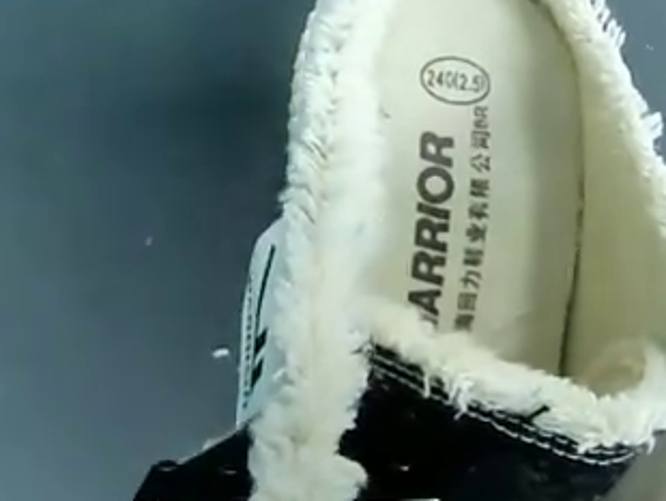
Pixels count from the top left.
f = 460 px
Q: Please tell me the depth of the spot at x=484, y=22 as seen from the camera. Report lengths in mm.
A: Roughly 114 millimeters.
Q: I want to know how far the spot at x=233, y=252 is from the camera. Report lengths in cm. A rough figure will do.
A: It's about 13 centimeters away.
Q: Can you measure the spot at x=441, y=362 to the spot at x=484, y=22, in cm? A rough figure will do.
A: Looks like 10 centimeters.
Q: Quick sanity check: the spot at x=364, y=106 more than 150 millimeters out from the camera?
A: no
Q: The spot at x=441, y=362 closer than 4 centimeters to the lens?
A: no
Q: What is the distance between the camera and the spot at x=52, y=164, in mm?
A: Close to 121 millimeters.
